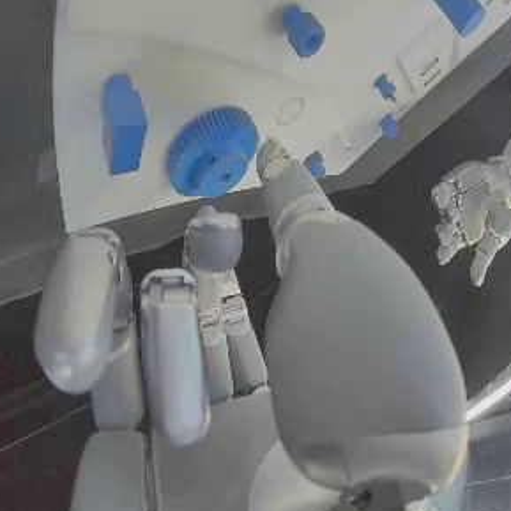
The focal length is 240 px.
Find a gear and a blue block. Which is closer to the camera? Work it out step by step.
Gear: pixel (211, 156), depth ≈ 12.3 cm
Blue block: pixel (124, 121), depth ≈ 6.4 cm
Compare the depths: 6.4 < 12.3
Closer to the camera: blue block
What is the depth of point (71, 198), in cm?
10.0
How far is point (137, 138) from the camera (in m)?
0.071
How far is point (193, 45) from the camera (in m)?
0.067
